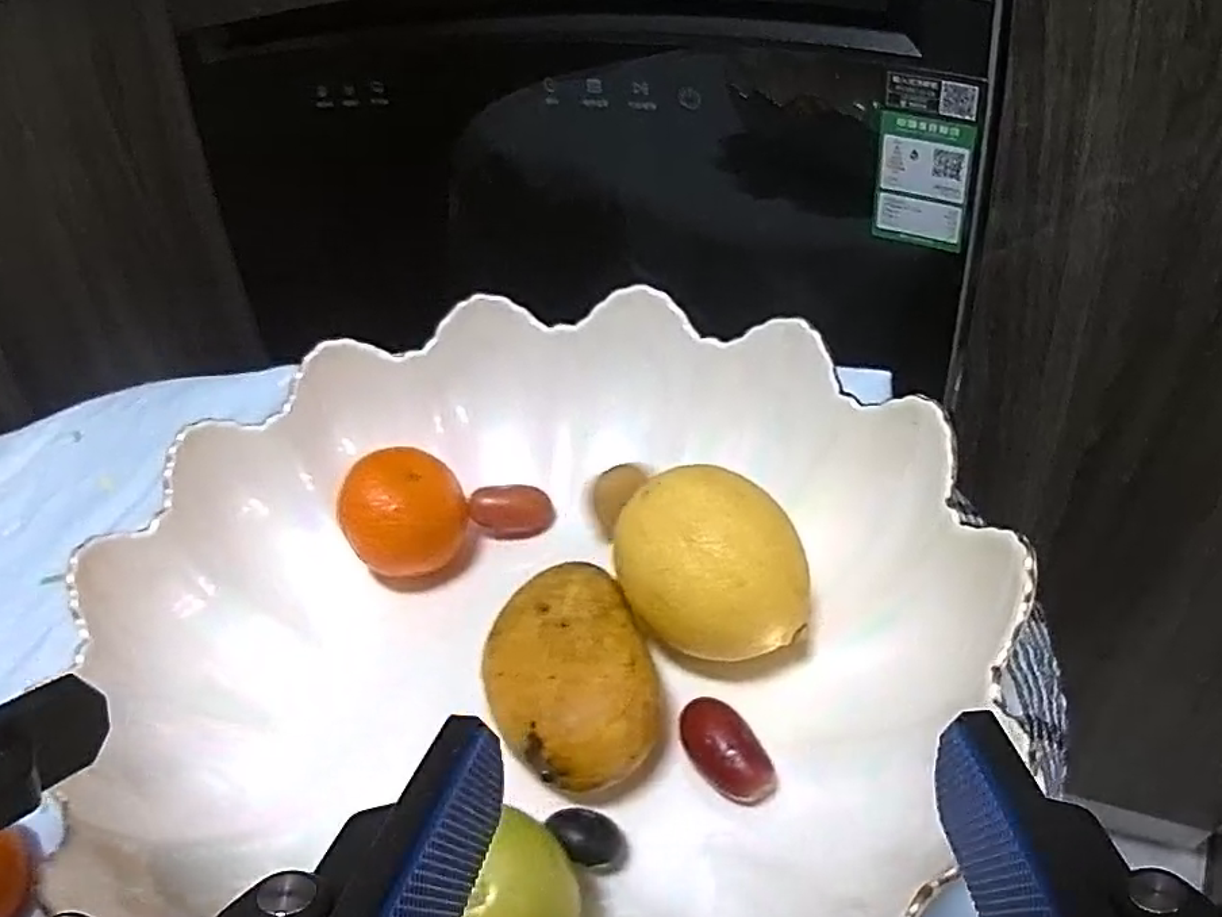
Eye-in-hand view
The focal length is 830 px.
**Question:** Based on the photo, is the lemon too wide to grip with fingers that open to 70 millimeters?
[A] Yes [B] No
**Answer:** B

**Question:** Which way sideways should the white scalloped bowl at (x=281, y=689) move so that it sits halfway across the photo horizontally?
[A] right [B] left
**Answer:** A

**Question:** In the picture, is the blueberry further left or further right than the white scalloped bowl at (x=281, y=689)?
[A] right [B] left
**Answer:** A

